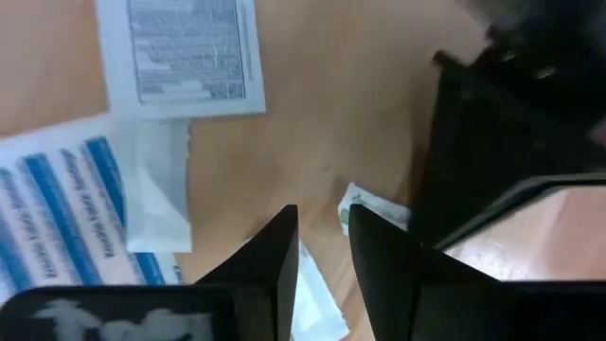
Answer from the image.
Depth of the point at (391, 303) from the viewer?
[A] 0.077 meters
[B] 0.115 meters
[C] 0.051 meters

[A] 0.077 meters

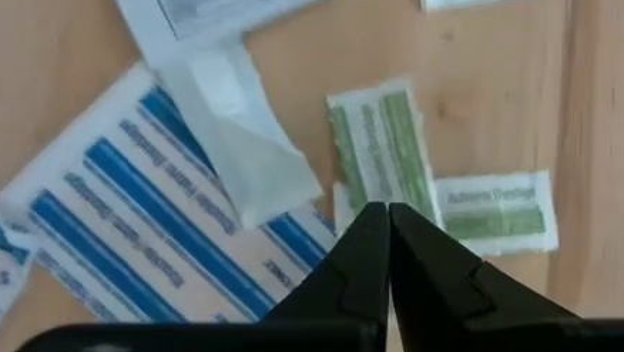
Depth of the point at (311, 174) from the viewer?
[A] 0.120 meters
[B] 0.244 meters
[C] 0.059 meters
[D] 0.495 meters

[A] 0.120 meters

